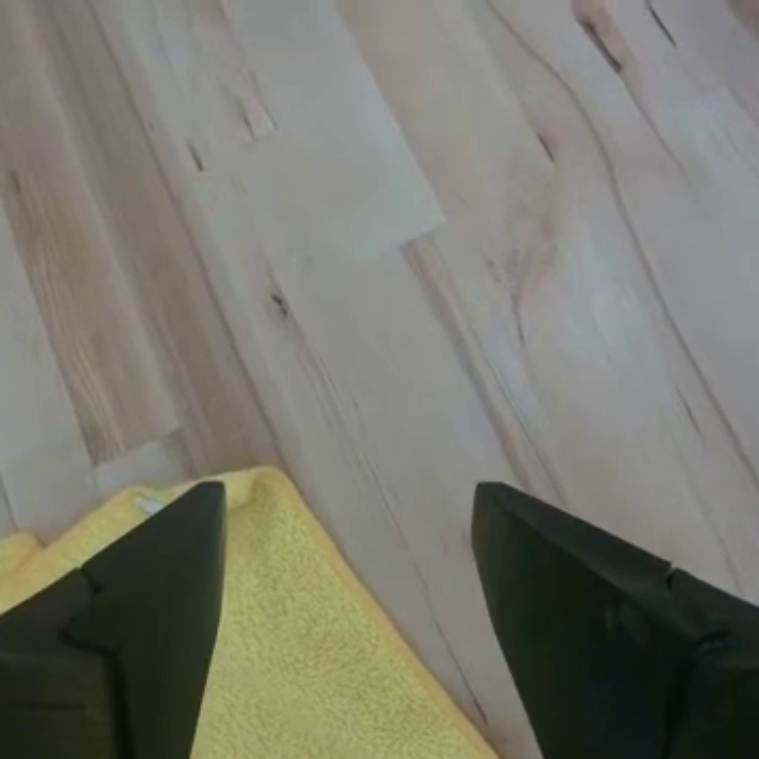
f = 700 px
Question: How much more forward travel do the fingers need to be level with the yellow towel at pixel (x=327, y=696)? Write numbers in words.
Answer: one hundred four millimetres

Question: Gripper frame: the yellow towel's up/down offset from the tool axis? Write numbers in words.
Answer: down one hundred forty-one millimetres

